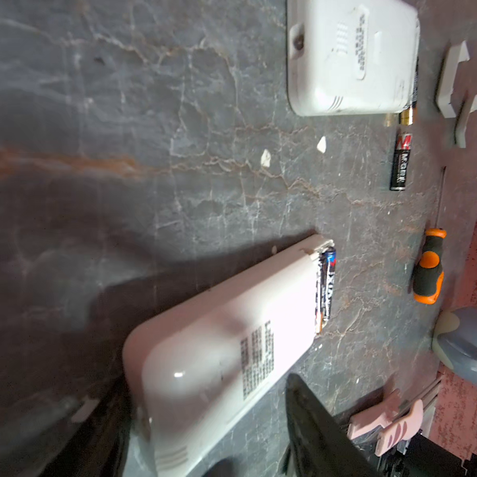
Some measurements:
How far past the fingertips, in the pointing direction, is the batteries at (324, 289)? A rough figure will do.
6 centimetres
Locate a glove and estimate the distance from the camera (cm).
no glove in view
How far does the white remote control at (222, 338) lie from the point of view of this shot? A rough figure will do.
9 centimetres
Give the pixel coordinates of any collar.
can't see any collar
